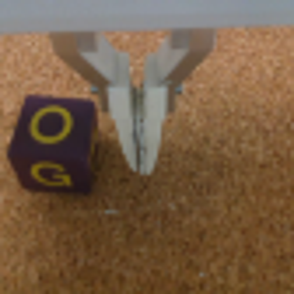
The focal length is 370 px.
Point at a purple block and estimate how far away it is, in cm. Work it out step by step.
Location: (54, 145)
Edges: (49, 191), (56, 101)
Size in the image = √((56 - 49)² + (191 - 101)²) = 90 px
Actual size ≈ 4.6 cm
Depth = focal length · actual size / size in the image = 370 · 4.6 / 90 = 18.9 cm
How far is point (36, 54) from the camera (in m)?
0.247
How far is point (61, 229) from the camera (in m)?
0.181
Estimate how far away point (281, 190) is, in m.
0.200
